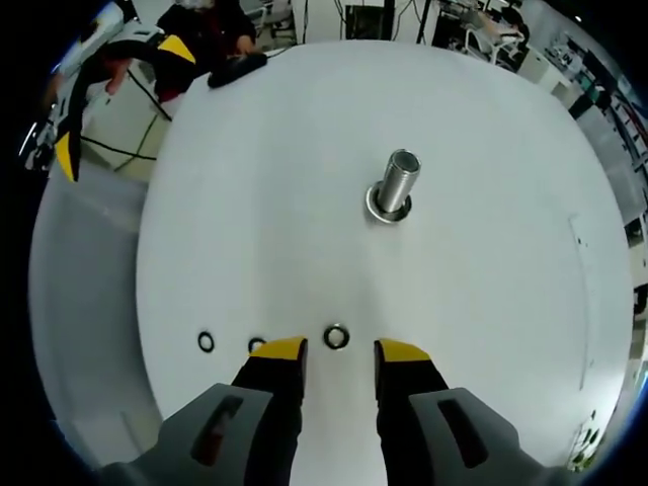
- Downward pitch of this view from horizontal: 73 deg
